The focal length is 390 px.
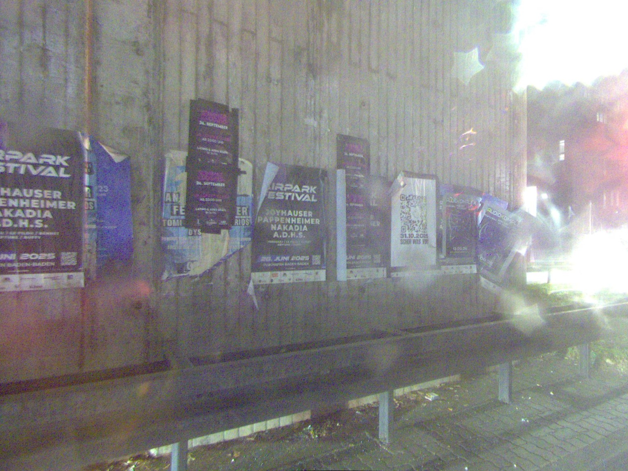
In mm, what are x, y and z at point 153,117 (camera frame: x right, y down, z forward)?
(-979, -689, 2431)

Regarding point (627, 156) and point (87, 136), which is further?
point (627, 156)

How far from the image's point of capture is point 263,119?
278 cm

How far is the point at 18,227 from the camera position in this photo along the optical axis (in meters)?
2.10

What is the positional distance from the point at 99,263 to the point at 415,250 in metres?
2.46

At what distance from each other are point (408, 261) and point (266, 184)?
1.47 m

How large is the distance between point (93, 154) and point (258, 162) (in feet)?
3.26

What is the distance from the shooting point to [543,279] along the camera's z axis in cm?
1199

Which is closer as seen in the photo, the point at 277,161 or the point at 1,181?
the point at 1,181

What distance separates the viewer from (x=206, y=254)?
258cm

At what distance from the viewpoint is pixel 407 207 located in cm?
343

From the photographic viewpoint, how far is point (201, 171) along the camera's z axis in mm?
2572

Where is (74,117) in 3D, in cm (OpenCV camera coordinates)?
(-133, -63, 224)

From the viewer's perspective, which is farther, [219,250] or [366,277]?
[366,277]

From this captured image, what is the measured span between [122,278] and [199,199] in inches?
25.4

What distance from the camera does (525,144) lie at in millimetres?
4375

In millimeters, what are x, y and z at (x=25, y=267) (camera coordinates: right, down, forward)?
(-1510, 159, 2120)

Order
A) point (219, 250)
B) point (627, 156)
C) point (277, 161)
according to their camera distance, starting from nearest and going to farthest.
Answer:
1. point (219, 250)
2. point (277, 161)
3. point (627, 156)

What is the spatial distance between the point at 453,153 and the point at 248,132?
2100 millimetres

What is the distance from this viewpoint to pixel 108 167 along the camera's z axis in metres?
2.38

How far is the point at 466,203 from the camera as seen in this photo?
12.5ft

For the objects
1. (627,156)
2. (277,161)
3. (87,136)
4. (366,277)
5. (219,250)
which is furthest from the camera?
(627,156)

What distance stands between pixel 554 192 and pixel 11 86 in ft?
163
